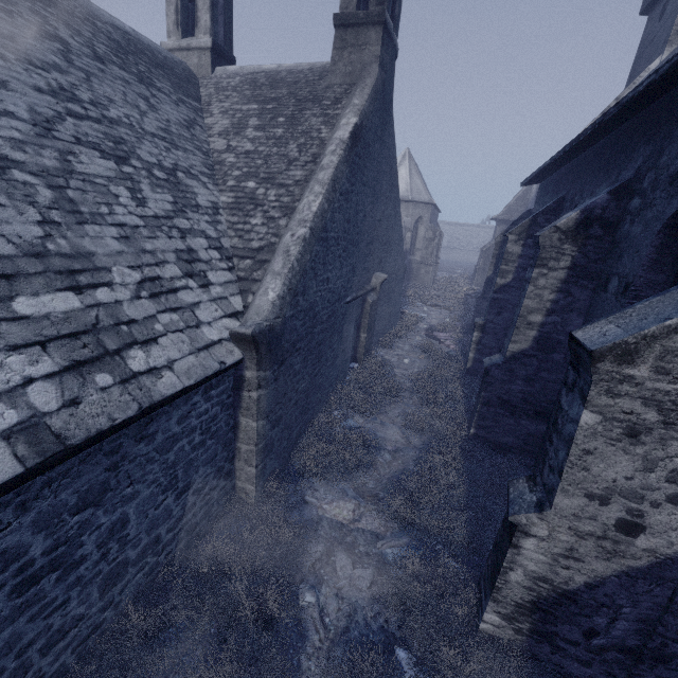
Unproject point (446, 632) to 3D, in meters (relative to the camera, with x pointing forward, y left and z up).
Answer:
(3.85, -1.22, -3.34)

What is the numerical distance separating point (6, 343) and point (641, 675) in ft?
22.0

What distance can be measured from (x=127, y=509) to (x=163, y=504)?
1.88 ft

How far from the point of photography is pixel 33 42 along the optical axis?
17.6 feet

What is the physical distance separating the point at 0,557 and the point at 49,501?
0.42m

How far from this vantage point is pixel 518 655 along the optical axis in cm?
364

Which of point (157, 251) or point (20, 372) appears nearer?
point (20, 372)

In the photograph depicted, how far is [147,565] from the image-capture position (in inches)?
161

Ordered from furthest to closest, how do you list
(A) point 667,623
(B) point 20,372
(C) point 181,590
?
1. (C) point 181,590
2. (A) point 667,623
3. (B) point 20,372

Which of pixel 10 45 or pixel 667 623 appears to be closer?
pixel 667 623

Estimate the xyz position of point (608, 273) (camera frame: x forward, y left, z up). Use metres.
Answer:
(5.84, -4.64, 1.12)

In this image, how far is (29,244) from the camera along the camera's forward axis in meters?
3.41

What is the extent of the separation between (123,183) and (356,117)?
5153mm

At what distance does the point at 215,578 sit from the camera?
435 centimetres

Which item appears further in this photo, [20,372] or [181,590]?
[181,590]

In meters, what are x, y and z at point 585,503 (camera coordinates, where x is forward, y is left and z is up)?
(3.20, -2.33, -1.56)

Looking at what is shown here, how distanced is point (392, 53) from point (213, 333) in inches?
368

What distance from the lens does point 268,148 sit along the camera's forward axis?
7793 millimetres

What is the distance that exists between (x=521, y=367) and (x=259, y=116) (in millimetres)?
8724

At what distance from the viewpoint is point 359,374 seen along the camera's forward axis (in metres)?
10.7

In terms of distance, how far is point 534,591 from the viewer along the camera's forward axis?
11.9ft

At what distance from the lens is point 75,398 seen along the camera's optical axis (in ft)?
9.59

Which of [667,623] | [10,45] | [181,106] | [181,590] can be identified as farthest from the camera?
[181,106]
